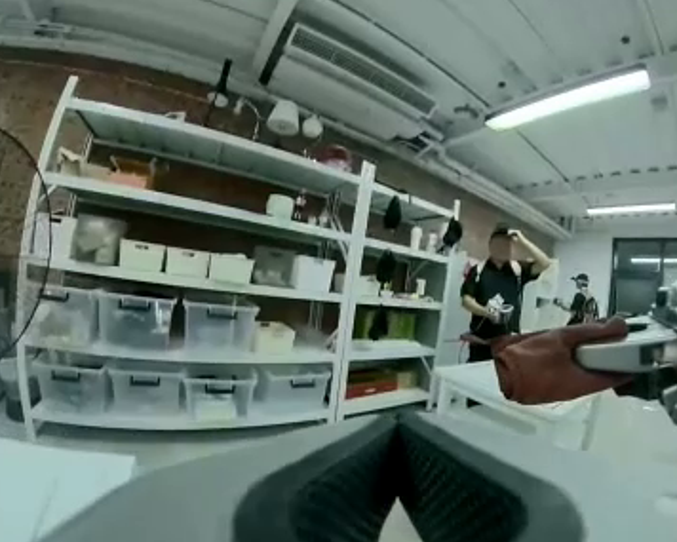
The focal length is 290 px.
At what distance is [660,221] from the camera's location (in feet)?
9.90

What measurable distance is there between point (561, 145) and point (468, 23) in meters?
1.87

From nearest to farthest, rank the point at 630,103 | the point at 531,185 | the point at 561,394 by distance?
the point at 561,394
the point at 630,103
the point at 531,185

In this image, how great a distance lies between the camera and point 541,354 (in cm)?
22.8

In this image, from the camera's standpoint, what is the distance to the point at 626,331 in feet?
0.62

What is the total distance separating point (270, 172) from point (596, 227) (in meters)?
5.58

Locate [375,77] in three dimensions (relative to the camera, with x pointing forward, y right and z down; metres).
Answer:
(1.892, 0.226, -1.438)

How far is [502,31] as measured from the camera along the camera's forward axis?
1.35 m

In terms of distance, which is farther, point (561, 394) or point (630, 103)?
point (630, 103)

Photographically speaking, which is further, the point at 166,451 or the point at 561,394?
the point at 166,451

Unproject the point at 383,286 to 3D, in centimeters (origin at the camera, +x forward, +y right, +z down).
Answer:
(223.9, 34.7, 11.9)

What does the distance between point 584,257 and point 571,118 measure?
11.682 feet

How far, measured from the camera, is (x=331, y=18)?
160.8cm

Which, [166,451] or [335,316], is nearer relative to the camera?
[166,451]

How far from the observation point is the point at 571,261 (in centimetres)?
438.2

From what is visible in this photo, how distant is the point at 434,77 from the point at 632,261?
4.88 metres

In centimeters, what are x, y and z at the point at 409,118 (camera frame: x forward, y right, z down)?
(225.5, 57.4, -131.9)

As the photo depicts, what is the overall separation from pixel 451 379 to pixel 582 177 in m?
3.64

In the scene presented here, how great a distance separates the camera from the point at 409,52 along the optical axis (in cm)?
163.1

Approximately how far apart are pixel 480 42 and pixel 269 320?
8.621 feet

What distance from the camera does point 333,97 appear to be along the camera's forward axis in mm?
2158

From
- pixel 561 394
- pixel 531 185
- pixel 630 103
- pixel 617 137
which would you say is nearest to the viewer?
pixel 561 394

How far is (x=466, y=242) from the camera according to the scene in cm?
355.7
